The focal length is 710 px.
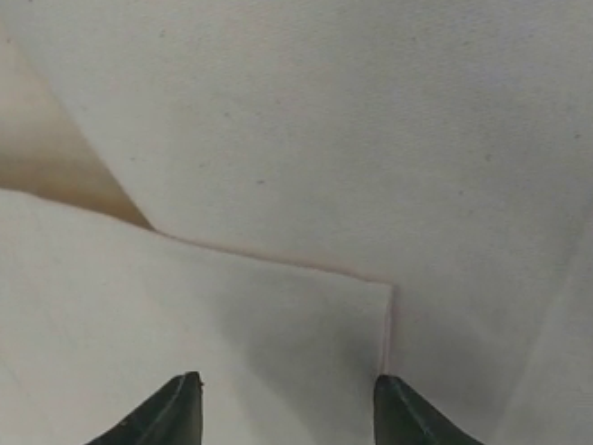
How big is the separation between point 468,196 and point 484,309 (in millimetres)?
24

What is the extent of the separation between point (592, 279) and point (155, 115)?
0.097 m

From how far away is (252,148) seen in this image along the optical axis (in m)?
0.149

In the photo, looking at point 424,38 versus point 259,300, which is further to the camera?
point 259,300

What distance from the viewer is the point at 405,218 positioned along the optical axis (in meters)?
0.138

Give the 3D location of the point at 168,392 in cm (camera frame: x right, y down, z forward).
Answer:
(-2.3, 3.1, 12.6)

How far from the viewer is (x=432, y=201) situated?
13.5cm

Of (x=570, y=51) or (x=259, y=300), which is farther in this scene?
(x=259, y=300)

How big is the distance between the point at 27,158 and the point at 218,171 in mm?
79

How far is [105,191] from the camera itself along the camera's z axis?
198mm

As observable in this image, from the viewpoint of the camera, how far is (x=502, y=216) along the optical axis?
0.433 ft

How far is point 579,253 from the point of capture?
0.441 ft

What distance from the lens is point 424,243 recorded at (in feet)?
0.453

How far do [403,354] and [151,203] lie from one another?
2.69 inches

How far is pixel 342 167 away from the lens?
5.54 inches

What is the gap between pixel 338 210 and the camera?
144 mm

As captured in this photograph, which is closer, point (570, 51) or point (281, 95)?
point (570, 51)

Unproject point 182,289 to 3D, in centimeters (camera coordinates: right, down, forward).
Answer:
(-2.8, 1.7, 17.4)

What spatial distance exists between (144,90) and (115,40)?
1.2cm

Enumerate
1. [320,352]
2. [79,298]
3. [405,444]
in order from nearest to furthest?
1. [405,444]
2. [320,352]
3. [79,298]

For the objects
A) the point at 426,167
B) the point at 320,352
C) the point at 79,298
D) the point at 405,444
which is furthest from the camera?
the point at 79,298

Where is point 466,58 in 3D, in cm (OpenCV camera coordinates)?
(3.1, -3.0, 13.4)

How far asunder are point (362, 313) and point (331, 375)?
0.064 feet
